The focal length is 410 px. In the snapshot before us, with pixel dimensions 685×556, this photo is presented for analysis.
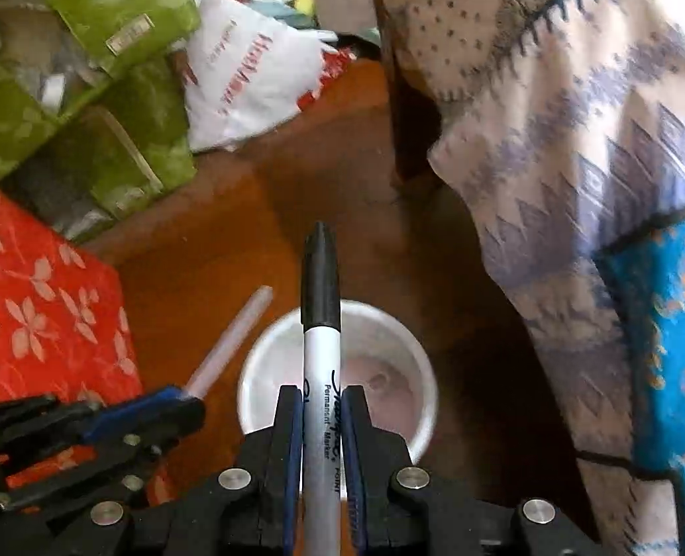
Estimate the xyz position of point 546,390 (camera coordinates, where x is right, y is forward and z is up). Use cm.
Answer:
(28.5, 49.9, -15.0)

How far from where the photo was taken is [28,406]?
0.469 feet

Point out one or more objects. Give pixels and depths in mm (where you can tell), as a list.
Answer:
- grey permanent marker [322, 391]: 116 mm
- pen [230, 344]

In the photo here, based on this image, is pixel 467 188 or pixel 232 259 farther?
pixel 232 259

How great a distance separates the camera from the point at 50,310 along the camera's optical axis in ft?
1.433

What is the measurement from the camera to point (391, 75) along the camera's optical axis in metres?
0.451

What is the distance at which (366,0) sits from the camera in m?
0.374

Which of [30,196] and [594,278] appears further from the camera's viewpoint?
[30,196]

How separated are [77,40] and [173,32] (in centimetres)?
12.2

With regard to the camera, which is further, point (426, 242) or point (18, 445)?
point (426, 242)

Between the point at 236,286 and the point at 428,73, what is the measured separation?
464 millimetres

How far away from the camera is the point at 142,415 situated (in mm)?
164

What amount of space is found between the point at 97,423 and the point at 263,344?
24.3 cm

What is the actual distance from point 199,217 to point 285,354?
39.6 centimetres

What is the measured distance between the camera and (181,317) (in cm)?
63.6

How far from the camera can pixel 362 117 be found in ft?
2.394

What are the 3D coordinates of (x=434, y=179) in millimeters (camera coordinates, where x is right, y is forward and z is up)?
(154, 655, 164)

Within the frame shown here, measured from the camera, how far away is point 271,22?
601 mm
